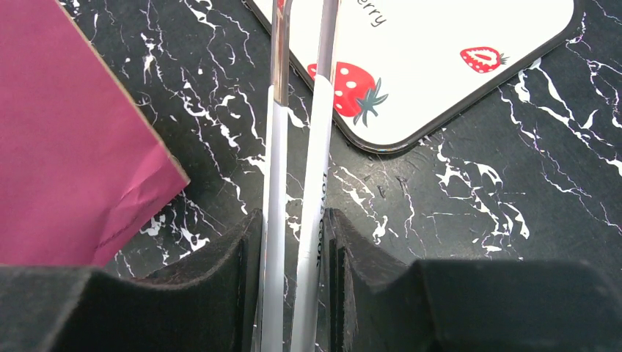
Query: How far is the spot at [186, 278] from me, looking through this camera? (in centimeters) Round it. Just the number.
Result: 7
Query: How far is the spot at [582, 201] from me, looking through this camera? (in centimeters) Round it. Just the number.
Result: 29
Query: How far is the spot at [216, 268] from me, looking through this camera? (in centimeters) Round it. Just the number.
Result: 8
